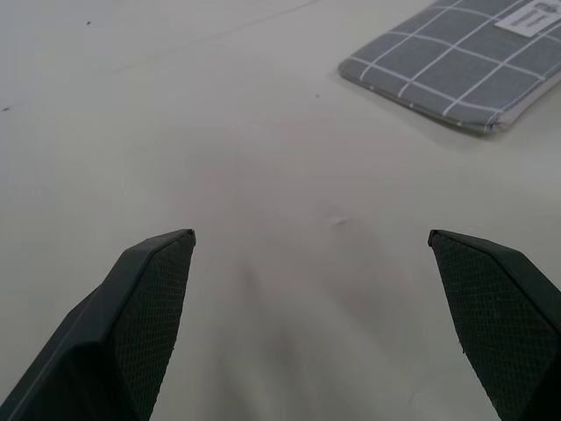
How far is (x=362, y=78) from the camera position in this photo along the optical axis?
0.752ft

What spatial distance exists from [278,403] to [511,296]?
0.277ft

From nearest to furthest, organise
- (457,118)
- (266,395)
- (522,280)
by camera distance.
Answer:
(522,280), (266,395), (457,118)

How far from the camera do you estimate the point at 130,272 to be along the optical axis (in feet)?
0.222

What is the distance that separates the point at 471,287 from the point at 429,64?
18.8 centimetres

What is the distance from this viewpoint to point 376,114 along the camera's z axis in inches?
8.46

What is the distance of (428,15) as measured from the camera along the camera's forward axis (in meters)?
0.254

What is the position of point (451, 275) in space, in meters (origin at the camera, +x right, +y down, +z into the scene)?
(0.045, 0.017, 0.091)

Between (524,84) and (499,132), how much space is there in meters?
0.035

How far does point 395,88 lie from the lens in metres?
0.218

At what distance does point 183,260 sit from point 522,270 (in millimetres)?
79

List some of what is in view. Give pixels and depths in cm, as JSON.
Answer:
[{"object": "pouch", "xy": [455, 62], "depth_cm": 21.9}]

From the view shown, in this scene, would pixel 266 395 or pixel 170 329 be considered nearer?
pixel 170 329

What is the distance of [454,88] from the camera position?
20.7 cm

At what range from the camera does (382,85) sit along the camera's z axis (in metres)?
0.221

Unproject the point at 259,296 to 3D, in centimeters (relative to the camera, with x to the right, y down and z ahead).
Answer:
(-0.9, 3.4, 13.9)

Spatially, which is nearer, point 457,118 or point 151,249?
point 151,249

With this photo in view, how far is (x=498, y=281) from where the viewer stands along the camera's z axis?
7.1cm
